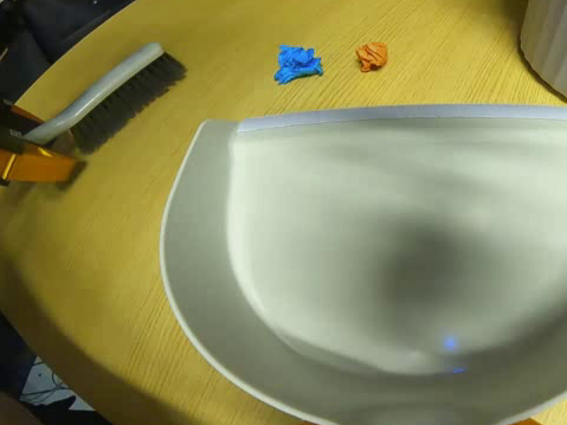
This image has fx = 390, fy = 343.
- camera to the point at column 340, row 405 distance pls
- The camera is separated from the point at column 340, row 405 by 118 millimeters.
- How far off is the grey dustpan near column 416, row 234 from whoever took this picture?
- The z-distance from the camera to the grey dustpan near column 416, row 234 is 157 millimeters.
- How far is the grey dustpan near column 416, row 234 located from the point at column 279, row 353?
- Measured in 3D, the distance from the grey dustpan near column 416, row 234 to the point at column 279, row 353 is 83 millimeters.
